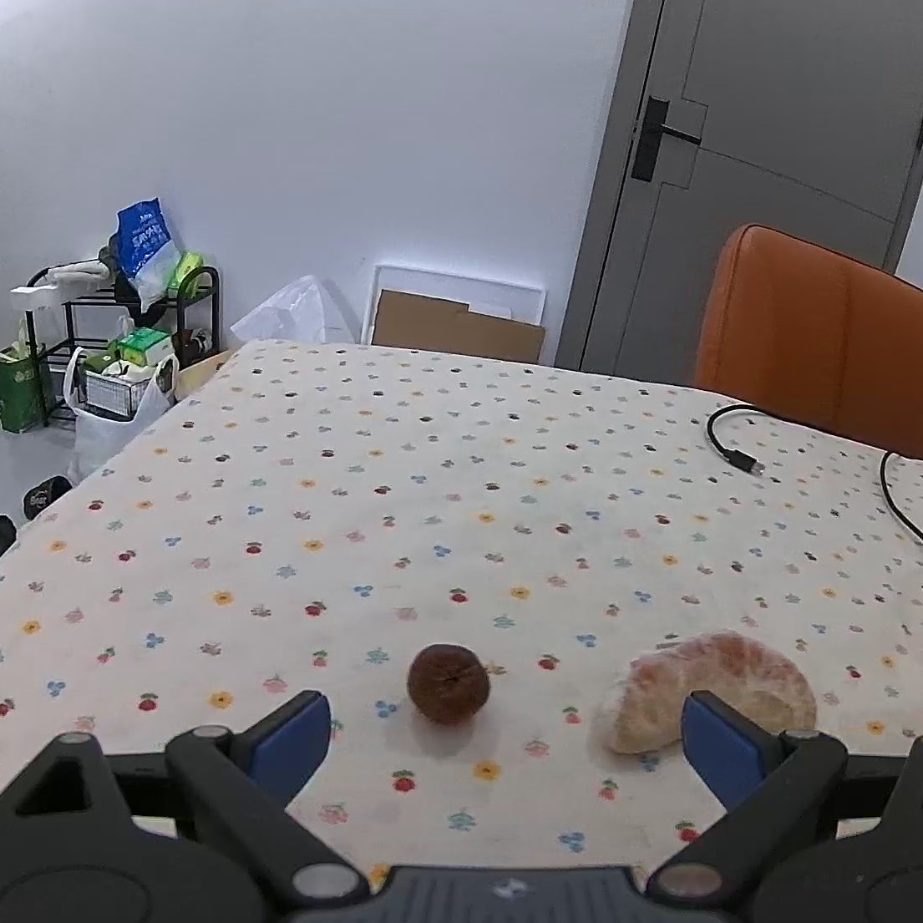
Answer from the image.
Any idea how wide the dark brown fruit at [448, 678] is?
25 mm
Which is closest to the camera between the black handle at [656, 109] and the dark brown fruit at [448, 678]?
The dark brown fruit
